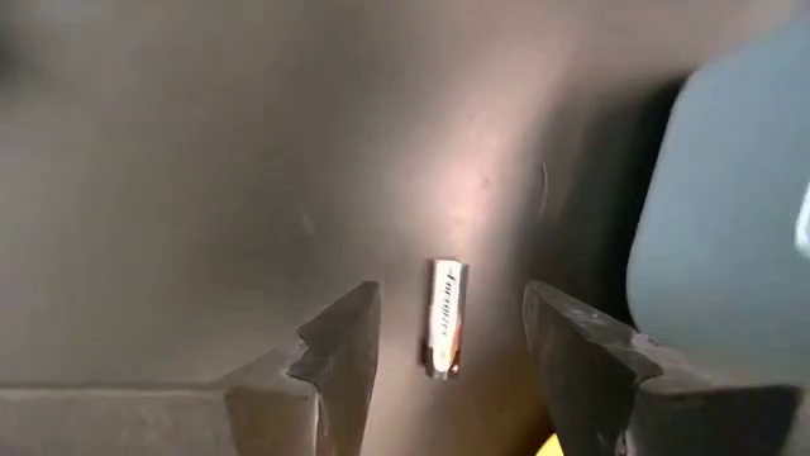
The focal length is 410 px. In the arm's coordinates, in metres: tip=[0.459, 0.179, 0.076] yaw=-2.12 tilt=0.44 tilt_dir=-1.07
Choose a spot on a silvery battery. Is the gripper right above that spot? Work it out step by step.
Silvery battery: pixel (443, 354)
Where the gripper would land: (395, 275)
Offset right in the picture: about 0.021 m
Offset up in the picture: about -0.034 m
Picture right, in the arm's axes = (cos(yaw), sin(yaw)) = (cos(-2.12), sin(-2.12)) = (-0.522, -0.853)
Picture up, in the arm's axes = (-sin(yaw), cos(yaw)) = (0.853, -0.522)
Move = offset right * picture right + offset up * picture up = 0.021 * (-0.522, -0.853) + (-0.034) * (0.853, -0.522) = (-0.040, 0.000) m
Goal = tip + move = (0.459, 0.179) + (-0.040, 0.000) = (0.419, 0.179) m
Length of the move = sqrt((-0.040)^2 + 0.000^2) = 0.040 m
Lined up (within 0.02 m)? 0.040 >= 0.02, so no
